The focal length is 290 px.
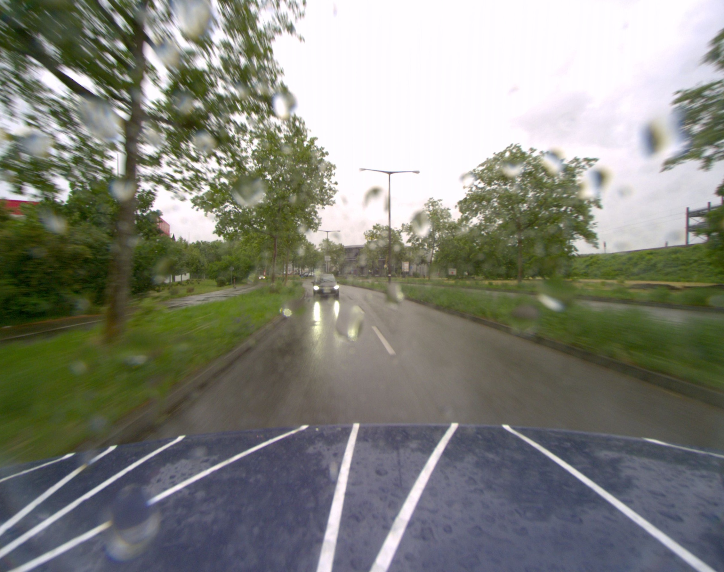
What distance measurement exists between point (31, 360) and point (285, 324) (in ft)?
19.8

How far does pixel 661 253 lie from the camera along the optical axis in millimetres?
47513

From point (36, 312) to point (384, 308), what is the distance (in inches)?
485

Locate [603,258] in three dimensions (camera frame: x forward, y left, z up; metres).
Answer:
(60.54, -49.50, 5.68)

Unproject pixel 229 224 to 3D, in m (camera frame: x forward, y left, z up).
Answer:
(18.07, 8.34, 3.89)

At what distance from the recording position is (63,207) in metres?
19.5

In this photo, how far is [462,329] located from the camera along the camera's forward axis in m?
8.38

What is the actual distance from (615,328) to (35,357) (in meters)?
10.2

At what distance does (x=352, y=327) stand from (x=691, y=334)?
7005 millimetres

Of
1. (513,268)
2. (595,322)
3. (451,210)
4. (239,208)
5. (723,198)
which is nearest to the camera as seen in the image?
(595,322)

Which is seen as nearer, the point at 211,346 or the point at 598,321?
the point at 211,346

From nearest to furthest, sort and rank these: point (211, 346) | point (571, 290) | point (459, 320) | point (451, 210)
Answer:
point (211, 346), point (459, 320), point (571, 290), point (451, 210)

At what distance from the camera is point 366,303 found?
52.9ft

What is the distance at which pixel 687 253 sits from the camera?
42285 millimetres

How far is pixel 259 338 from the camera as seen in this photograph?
24.5ft

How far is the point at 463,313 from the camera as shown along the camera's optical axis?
31.9 ft

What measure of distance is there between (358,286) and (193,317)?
80.5 ft

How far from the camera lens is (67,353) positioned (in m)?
5.51

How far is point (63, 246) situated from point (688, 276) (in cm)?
5762

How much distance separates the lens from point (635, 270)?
46225mm

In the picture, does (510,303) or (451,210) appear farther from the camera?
(451,210)

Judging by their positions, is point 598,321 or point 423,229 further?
point 423,229

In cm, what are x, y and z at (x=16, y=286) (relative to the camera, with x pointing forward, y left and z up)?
(919, 1113, 0)
